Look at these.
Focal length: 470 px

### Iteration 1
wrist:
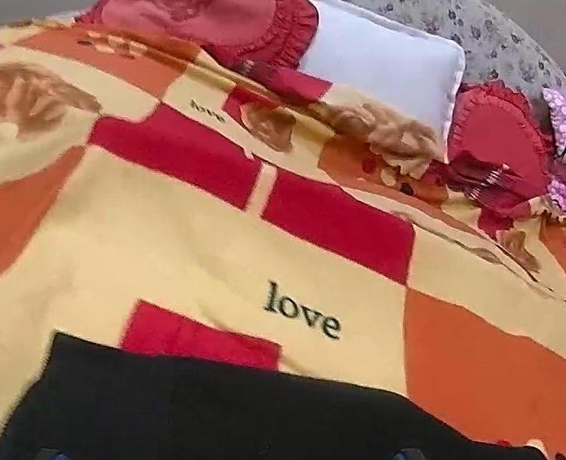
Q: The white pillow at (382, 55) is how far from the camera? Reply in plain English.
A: Roughly 857 millimetres.

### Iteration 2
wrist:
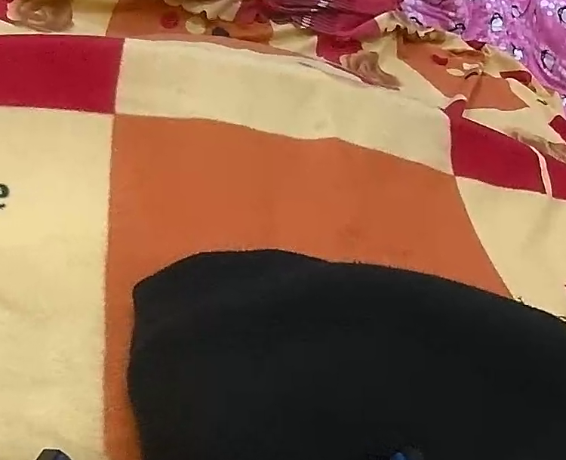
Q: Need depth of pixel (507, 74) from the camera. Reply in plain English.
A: Depth: 926 millimetres.
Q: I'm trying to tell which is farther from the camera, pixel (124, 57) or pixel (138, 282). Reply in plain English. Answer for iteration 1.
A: Pixel (124, 57) lies farther out.
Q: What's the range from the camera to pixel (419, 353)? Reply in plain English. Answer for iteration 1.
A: Roughly 314 millimetres from the viewpoint.
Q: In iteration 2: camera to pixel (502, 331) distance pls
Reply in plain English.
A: About 155 millimetres from the camera.
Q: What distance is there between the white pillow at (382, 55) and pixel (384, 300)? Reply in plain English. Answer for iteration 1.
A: Just about 667 millimetres.
